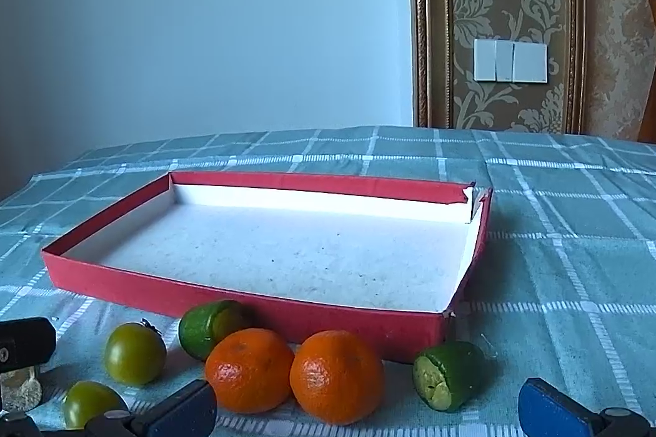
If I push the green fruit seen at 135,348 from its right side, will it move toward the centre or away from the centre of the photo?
away from the centre
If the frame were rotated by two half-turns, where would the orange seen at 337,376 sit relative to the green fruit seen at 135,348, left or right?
right
